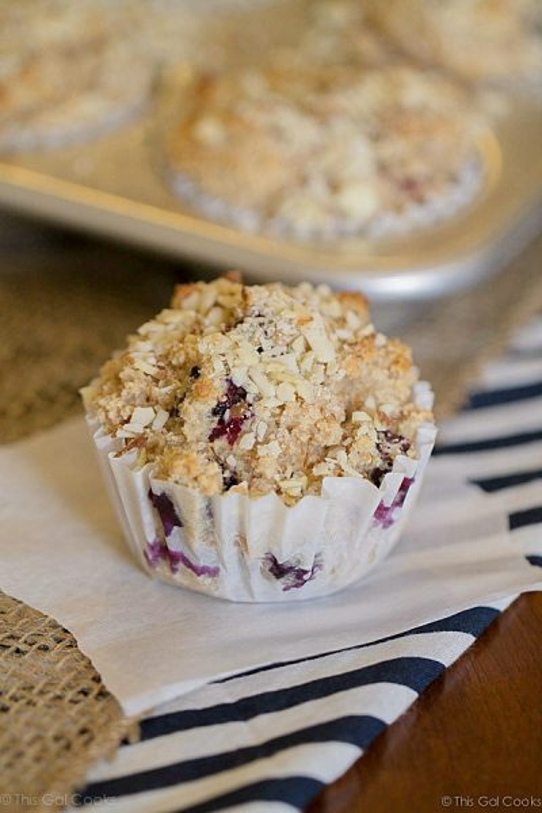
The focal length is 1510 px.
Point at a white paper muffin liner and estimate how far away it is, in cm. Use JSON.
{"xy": [262, 526], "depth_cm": 30.3}
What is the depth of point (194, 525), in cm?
30.5
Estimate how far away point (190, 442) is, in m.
0.306
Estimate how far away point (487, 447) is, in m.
0.378
